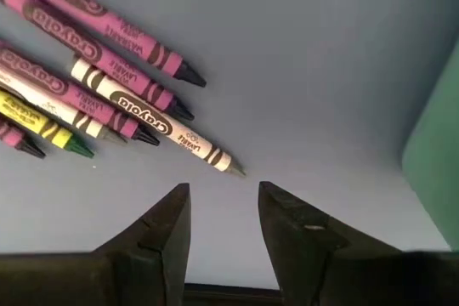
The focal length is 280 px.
Describe the move, relative to the hand, that would put the fingertips at the yellow crayon. [m] Reply in plain English.
It's 0.093m to the left, 0.035m up and 0.020m forward.
